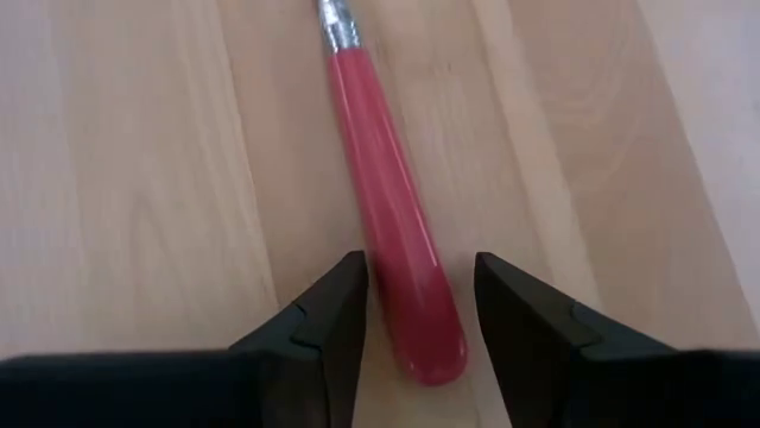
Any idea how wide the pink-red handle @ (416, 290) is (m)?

0.016 meters

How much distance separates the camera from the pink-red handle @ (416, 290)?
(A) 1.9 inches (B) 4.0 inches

B

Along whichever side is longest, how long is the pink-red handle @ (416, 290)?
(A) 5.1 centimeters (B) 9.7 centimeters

B

